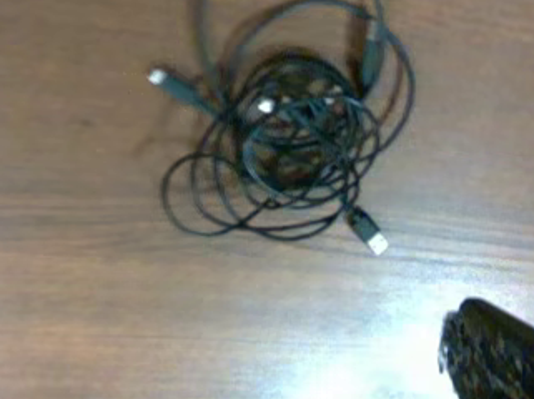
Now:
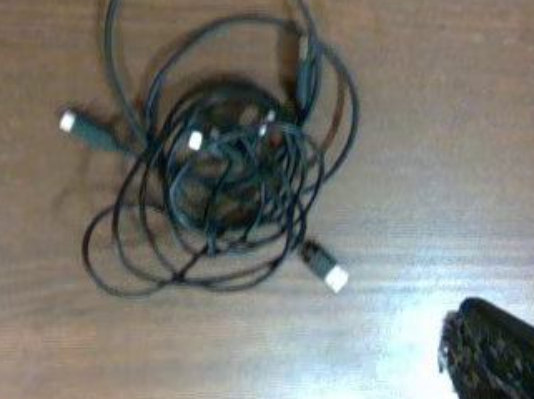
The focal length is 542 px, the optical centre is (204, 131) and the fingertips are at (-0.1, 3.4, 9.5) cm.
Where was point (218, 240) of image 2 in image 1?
[280, 195]
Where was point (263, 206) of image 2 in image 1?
[322, 170]
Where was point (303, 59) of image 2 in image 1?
[369, 41]
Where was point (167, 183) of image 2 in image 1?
[240, 140]
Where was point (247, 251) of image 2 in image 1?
[303, 208]
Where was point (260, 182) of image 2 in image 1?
[321, 147]
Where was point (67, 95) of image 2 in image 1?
[159, 53]
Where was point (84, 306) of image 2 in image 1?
[152, 244]
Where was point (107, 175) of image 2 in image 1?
[185, 128]
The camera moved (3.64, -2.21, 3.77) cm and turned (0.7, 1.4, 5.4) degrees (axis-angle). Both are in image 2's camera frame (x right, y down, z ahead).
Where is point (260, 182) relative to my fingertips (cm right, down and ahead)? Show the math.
Match in image 1: (321, 147)
Lens distortion: small
Corrected for the turn = (321, 147) rotated by (-0.7, -1.4, -5.4) degrees = (309, 143)
Parallax in x = 309 - 260 = 49 px
Pixels from centre = 309 - 204 = 105 px
Depth = (focal length * move right - pixels from centre * move ahead) / parallax = (542 * 3.64 - 105 * 3.77) / 49 = (1972.88 - 395.85) / 49 = 1577.03 / 49 = 32.2 cm
Right of the camera = (x - centre x) * depth / focal length = (260 - 204) * 32.2 / 542 = 3.3 cm
Down from the camera = (y - centre y) * depth / focal length = (182 - 131) * 32.2 / 542 = 3.0 cm
Offset = (right, down, depth) - fingertips = (3.3, 3.0, 32.2) - (-0.1, 3.4, 9.5) = (3.4, -0.4, 22.7) cm
Between the fingers? no
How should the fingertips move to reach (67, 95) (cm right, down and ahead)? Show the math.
Match in image 1: (159, 53)
Lens distortion: small
Corrected for the turn = (159, 53) rotated by (-0.7, -1.4, -5.4) degrees = (139, 65)
Parallax in x = 139 - 67 = 72 px
Pixels from centre = 139 - 204 = -65 px
Depth = (focal length * move right - pixels from centre * move ahead) / parallax = (542 * 3.64 - (-65) * 3.77) / 72 = (1972.88 - (-245.05)) / 72 = 2217.93 / 72 = 30.8 cm
Right of the camera = (x - centre x) * depth / focal length = (67 - 204) * 30.8 / 542 = -7.8 cm
Down from the camera = (y - centre y) * depth / focal length = (95 - 131) * 30.8 / 542 = -2.0 cm
Offset = (right, down, depth) - fingertips = (-7.8, -2.0, 30.8) - (-0.1, 3.4, 9.5) = (-7.7, -5.4, 21.3) cm
Between the fingers? no
